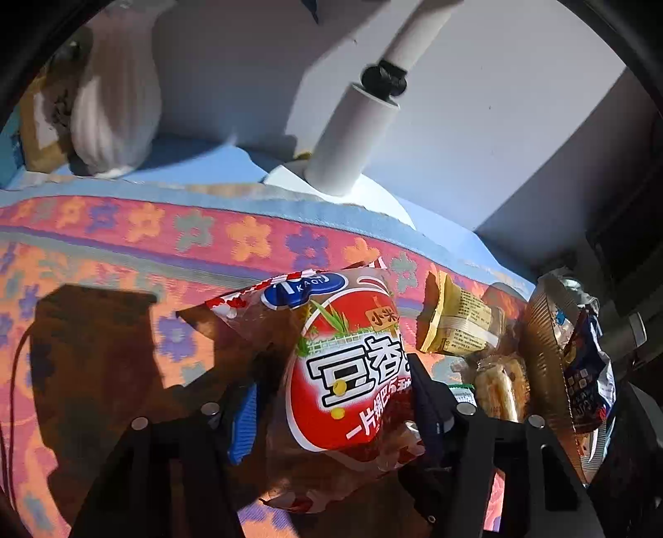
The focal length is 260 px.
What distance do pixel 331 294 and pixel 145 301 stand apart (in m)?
0.11

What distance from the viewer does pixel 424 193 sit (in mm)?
303

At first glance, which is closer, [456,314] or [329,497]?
[329,497]

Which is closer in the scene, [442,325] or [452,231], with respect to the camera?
[442,325]

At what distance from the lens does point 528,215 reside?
0.32m

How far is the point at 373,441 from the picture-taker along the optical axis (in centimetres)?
8.1

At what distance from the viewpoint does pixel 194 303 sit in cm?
12.9

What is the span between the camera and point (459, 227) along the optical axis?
0.35 m

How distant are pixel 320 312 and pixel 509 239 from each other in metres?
0.44

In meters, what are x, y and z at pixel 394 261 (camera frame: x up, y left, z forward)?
(0.023, -0.045, 0.183)

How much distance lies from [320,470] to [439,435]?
0.05m

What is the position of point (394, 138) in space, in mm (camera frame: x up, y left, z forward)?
(167, -67, 237)

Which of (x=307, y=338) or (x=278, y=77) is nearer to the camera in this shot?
(x=307, y=338)

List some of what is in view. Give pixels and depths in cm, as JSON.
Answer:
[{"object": "floral tablecloth", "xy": [166, 232], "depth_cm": 13.4}, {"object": "red snack bag", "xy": [348, 373], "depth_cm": 8.6}]

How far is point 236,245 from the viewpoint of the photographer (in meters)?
0.15

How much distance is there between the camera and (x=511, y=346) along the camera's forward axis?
0.689 feet

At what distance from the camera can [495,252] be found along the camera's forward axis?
37.3 cm

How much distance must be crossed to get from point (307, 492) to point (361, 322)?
0.239 ft
